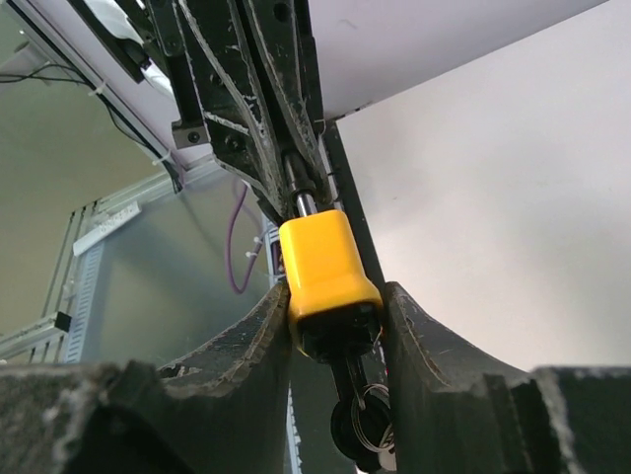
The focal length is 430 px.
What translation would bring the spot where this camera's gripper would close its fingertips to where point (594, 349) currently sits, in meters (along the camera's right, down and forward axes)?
(0.264, 0.091, 0.246)

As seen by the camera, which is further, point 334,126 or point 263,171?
point 334,126

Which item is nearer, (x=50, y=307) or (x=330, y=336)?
(x=330, y=336)

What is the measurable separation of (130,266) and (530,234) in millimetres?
643

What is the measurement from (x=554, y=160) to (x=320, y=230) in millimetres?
517

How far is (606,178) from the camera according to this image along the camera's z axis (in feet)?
1.61

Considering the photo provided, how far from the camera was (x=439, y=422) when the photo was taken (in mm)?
61

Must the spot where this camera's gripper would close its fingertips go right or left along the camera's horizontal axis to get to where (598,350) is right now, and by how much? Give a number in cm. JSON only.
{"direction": "right", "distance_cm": 26.7}

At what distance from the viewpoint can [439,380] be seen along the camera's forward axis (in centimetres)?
6.5

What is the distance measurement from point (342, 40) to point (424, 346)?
742 mm

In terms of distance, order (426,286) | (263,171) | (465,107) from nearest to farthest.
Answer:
(263,171)
(426,286)
(465,107)

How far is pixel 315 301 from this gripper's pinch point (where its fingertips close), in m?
0.03

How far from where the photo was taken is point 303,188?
0.15 metres

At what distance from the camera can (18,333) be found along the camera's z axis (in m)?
0.75

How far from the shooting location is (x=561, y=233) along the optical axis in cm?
47.5

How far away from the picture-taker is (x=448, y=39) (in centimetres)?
75.3

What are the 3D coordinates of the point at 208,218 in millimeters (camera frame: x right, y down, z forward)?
(-185, -32, 751)

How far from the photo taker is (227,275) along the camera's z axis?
0.65 metres

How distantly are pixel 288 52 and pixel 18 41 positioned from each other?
67.7 cm

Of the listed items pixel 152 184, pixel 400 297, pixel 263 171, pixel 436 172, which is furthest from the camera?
pixel 152 184

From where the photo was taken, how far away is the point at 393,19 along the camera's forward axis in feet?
2.35

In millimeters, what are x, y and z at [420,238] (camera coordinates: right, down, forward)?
(138, 2, 551)

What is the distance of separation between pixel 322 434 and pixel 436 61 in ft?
2.20

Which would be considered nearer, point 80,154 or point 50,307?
point 50,307

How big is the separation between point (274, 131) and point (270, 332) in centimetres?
8.7

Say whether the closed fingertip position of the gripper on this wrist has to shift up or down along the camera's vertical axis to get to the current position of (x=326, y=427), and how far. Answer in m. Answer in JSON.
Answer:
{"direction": "down", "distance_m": 0.187}

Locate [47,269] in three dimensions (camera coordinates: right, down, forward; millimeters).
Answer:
(-531, 64, 870)
